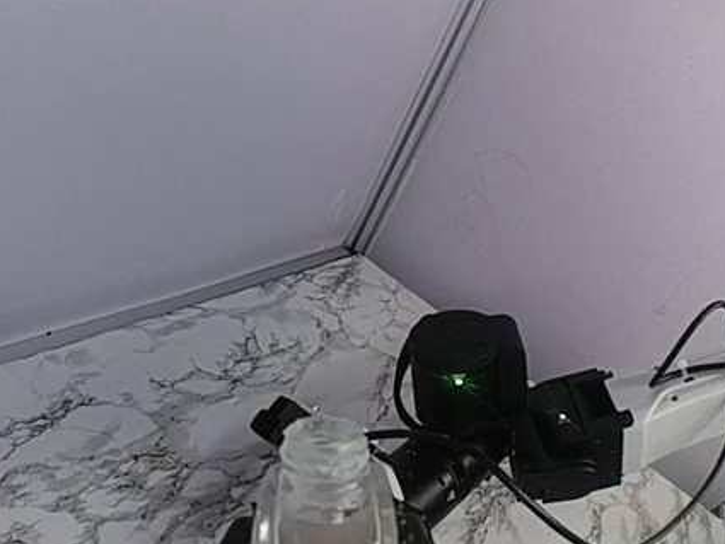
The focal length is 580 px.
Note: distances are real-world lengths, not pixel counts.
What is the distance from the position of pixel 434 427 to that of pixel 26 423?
308 millimetres

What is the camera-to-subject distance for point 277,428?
288 mm

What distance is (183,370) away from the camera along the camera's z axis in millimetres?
522

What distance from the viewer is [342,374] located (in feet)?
2.049

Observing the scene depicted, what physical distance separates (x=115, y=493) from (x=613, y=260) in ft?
2.222

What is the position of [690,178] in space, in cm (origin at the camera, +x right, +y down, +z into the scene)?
(43.9, -11.9, 68.0)

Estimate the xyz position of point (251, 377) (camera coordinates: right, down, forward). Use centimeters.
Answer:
(-10.9, 10.5, 55.8)

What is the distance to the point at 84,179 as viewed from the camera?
44.3 centimetres

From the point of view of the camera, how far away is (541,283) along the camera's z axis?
0.819 metres

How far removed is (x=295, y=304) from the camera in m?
0.706

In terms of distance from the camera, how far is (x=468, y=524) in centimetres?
50.6

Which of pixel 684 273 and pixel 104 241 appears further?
pixel 684 273

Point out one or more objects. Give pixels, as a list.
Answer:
- open clear bottle (324,502)

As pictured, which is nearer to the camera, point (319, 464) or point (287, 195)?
point (319, 464)

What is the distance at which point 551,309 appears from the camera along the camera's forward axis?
818mm

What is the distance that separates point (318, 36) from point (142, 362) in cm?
37.7

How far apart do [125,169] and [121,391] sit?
0.196 meters

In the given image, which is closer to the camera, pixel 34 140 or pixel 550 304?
pixel 34 140
